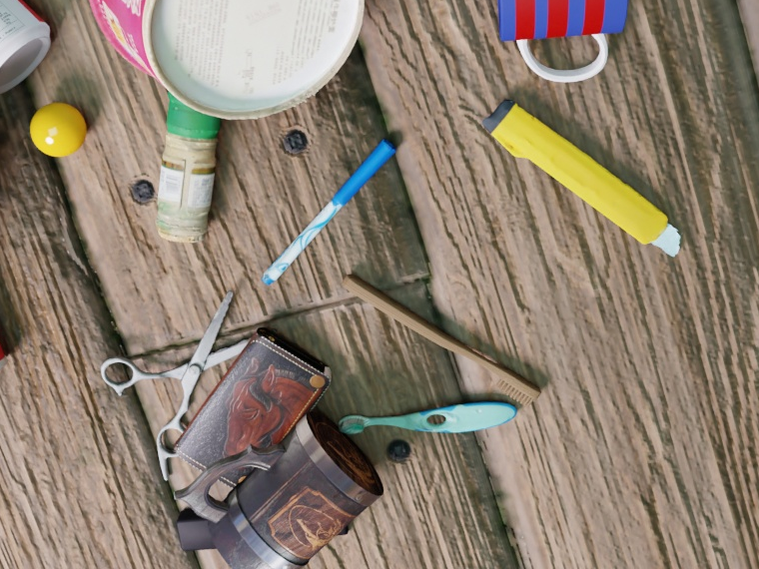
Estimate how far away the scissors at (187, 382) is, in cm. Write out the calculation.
Opposite edges: (99, 372), (233, 297)
Real size across the line of sight ≈ 11.9 cm
Size in pixels = √((233 - 99)² + (372 - 297)²) = 154 px
Focal length ≈ 920 px
Distance from the camera = focal length × real size / size in pixels = 920 × 11.9 / 154 = 71.1 cm
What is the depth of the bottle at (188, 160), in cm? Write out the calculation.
Opposite edges: (194, 110), (179, 242)
Real size across the line of sight ≈ 9.7 cm
Size in pixels = √((194 - 179)² + (242 - 110)²) = 133 px
Distance from the camera = focal length × real size / size in pixels = 920 × 9.7 / 133 = 67.1 cm
